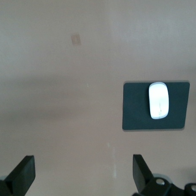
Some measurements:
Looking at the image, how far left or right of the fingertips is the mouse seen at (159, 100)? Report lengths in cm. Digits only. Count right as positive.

20.3

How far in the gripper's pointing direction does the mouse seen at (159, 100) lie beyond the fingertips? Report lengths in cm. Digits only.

34.0

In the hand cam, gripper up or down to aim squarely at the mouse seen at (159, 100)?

up

